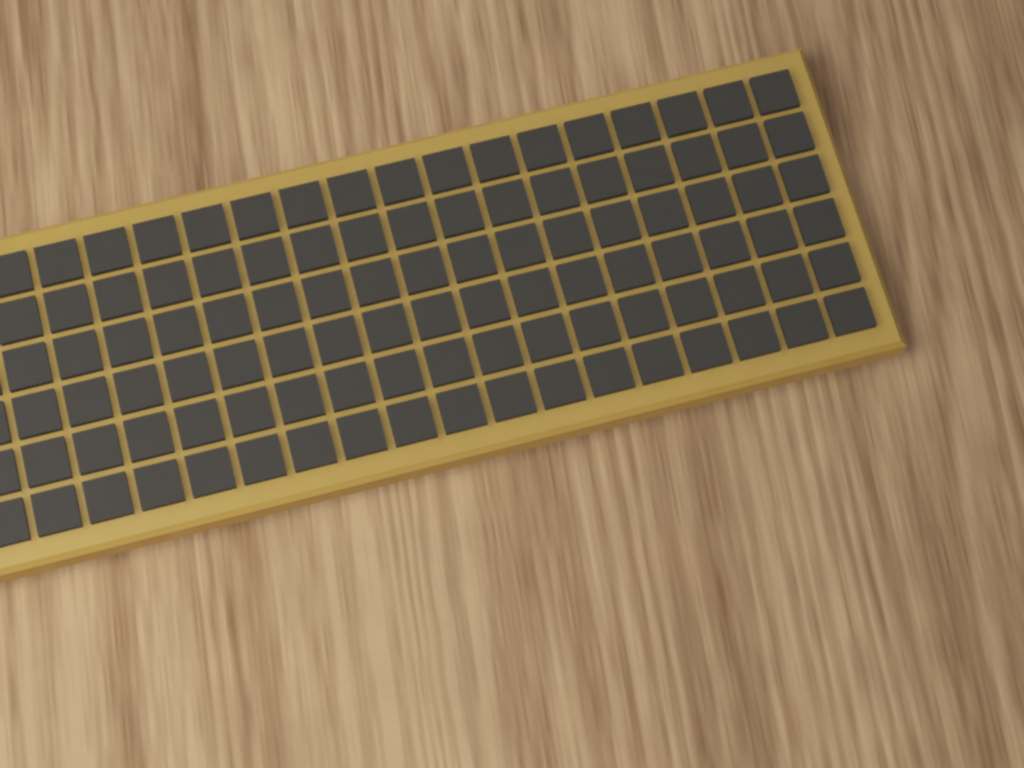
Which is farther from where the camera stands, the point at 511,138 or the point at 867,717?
the point at 511,138

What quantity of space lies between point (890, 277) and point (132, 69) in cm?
31.3

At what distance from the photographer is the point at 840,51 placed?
77.2 cm

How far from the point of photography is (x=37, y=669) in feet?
2.257

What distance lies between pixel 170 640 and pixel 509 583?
0.125 meters

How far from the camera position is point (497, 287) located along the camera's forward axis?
0.719 m

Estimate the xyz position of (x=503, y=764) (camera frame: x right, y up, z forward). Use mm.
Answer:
(-3, -136, 680)

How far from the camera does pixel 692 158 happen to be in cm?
73.7

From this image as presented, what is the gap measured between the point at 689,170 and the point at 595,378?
0.305 ft

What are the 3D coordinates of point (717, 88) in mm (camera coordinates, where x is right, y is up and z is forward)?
(81, 116, 747)

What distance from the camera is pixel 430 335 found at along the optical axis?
71.2cm

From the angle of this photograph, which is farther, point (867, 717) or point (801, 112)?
point (801, 112)

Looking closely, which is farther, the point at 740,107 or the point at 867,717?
the point at 740,107

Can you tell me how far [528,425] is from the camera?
0.705m

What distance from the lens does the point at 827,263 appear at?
2.376 ft

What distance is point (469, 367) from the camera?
2.326 ft

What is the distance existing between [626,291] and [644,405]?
1.80 inches
